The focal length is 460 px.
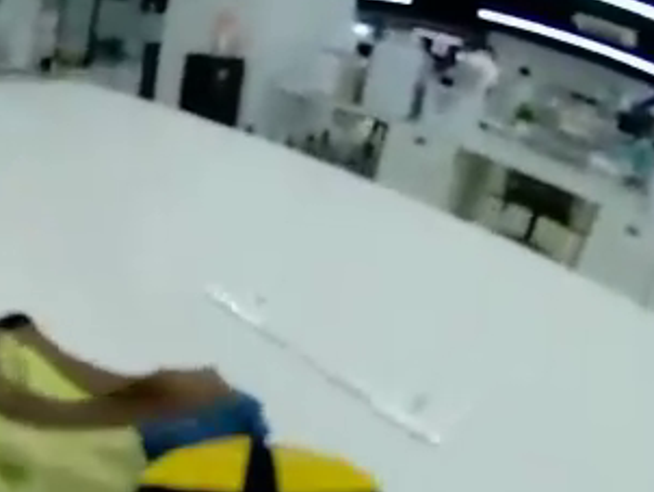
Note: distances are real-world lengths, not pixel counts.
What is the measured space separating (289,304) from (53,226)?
327mm

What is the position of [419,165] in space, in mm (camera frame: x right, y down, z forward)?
(481, -405, 2289)

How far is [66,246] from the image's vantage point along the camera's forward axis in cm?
48.6

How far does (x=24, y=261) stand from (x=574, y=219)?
3.158 metres

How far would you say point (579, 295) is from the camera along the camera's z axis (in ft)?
2.361

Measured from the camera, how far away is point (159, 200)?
678mm

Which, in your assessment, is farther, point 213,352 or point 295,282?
point 295,282

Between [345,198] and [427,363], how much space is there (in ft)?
1.619

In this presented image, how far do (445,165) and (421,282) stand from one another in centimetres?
172.1

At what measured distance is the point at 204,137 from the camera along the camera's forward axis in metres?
1.113

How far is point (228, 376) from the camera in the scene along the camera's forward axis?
37.0 cm

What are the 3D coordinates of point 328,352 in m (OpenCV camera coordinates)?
(0.003, 0.103, 0.436)

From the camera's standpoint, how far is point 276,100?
2832 millimetres

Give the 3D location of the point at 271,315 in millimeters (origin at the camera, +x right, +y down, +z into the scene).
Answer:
(-57, 73, 471)

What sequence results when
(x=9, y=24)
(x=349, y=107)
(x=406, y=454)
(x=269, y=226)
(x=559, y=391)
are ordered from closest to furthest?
(x=406, y=454), (x=559, y=391), (x=269, y=226), (x=349, y=107), (x=9, y=24)

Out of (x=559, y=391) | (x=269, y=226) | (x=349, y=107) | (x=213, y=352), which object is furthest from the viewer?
(x=349, y=107)

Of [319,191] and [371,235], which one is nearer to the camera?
[371,235]

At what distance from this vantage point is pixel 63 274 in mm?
433

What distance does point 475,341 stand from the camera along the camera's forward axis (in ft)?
1.693

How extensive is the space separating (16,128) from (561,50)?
675.6cm

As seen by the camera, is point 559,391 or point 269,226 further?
point 269,226

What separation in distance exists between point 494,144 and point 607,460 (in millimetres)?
2367

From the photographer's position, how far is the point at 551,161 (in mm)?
2640
